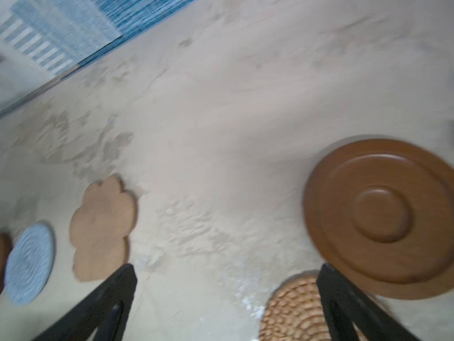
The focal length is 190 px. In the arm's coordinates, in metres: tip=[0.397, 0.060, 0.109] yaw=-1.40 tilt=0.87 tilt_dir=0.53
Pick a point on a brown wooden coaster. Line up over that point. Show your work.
Brown wooden coaster: at (394, 218)
Going straight down, the gripper lands at: (263, 259)
Offset right in the image ≈ 0.104 m
Offset up in the image ≈ 0.030 m
Image right, in the arm's axes = (cos(yaw), sin(yaw)) = (cos(-1.40), sin(-1.40)) = (0.170, -0.985)
Image up, in the arm's axes = (-sin(yaw), cos(yaw)) = (0.985, 0.170)
Move = offset right · image right + offset up · image up = 0.104 · (0.170, -0.985) + 0.030 · (0.985, 0.170) = (0.047, -0.097) m
Target = tip + move = (0.397, 0.060) + (0.047, -0.097) = (0.444, -0.037) m
Distance to move = √(0.047² + (-0.097)²) = 0.108 m
Lined up already (within 0.02 m)? 0.108 ≥ 0.02, so no
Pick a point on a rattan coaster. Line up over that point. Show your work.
Rattan coaster: at (294, 310)
Going straight down, the gripper lands at: (263, 259)
Offset right in the image ≈ 0.023 m
Offset up in the image ≈ -0.034 m
Image right, in the arm's axes = (cos(yaw), sin(yaw)) = (cos(-1.40), sin(-1.40)) = (0.170, -0.985)
Image up, in the arm's axes = (-sin(yaw), cos(yaw)) = (0.985, 0.170)
Move = offset right · image right + offset up · image up = 0.023 · (0.170, -0.985) + (-0.034) · (0.985, 0.170) = (-0.030, -0.028) m
Target = tip + move = (0.397, 0.060) + (-0.030, -0.028) = (0.367, 0.032) m
Distance to move = √((-0.030)² + (-0.028)²) = 0.041 m
Lined up already (within 0.02 m)? 0.041 ≥ 0.02, so no
